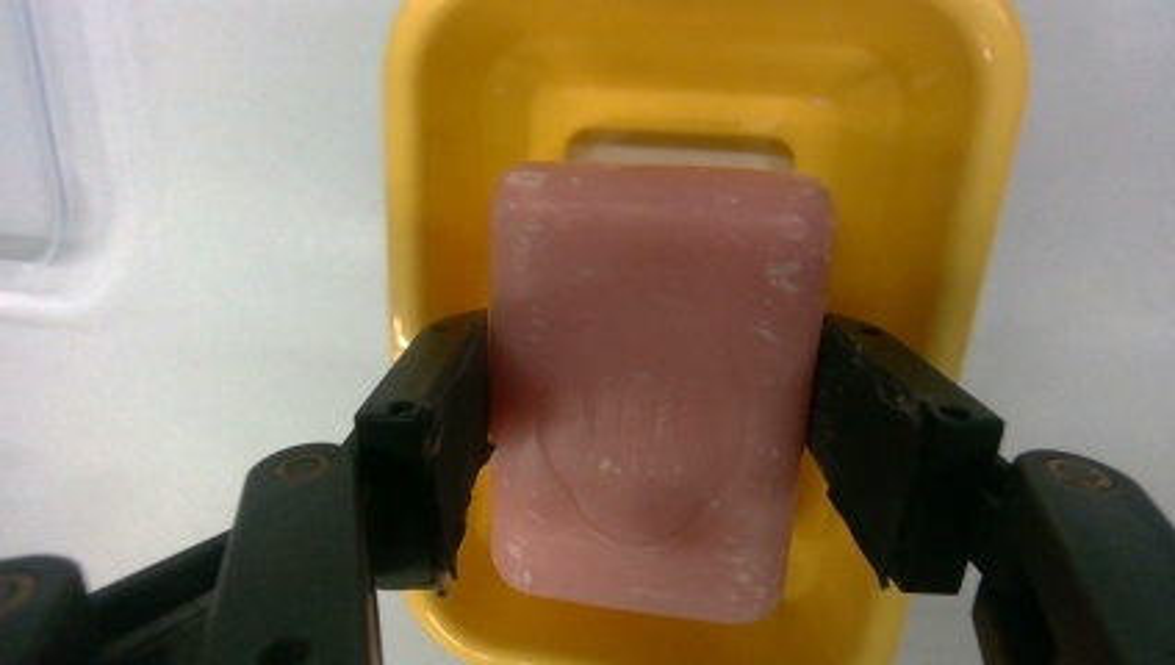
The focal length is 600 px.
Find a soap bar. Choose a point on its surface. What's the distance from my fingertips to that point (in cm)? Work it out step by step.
Where the fingertips would meet: pixel (633, 378), depth ≈ 11.2 cm
Soap bar: pixel (658, 261), depth ≈ 7.4 cm
Forward = object depth - fingertip depth = 7.4 - 11.2 = -3.8 cm
Right of the fingertips ≈ 0.0 cm
Down from the fingertips ≈ -1.7 cm
Total distance = √(forward² + right² + down²) = √((-3.8)² + 0.0² + (-1.7)²) = 4.2 cm
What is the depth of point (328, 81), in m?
0.129
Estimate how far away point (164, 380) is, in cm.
15.6
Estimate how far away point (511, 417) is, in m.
0.085
